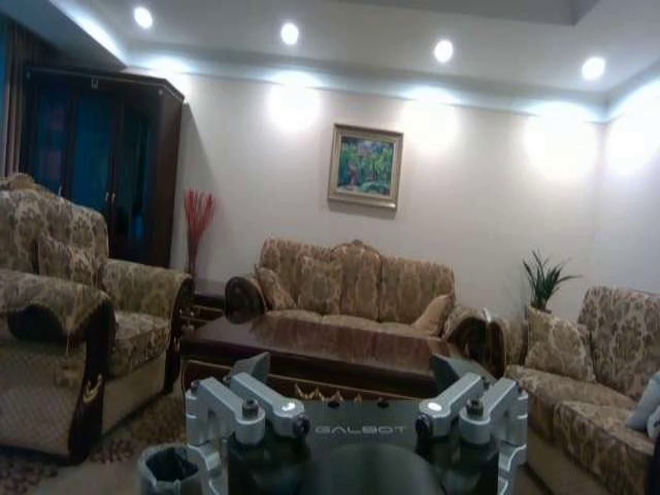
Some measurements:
Q: Who's farther from the camera here, the spot at pixel (273, 303) or the spot at pixel (231, 141)? Answer in JSON.
A: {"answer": "spot at pixel (231, 141)"}
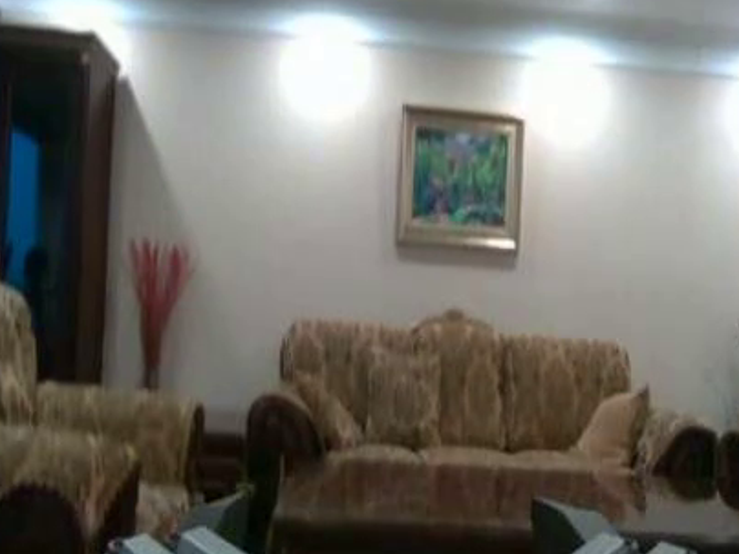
Q: Who's farther from the camera here, the spot at pixel (330, 494) or the spot at pixel (107, 373)? Answer in JSON.
A: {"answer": "spot at pixel (107, 373)"}
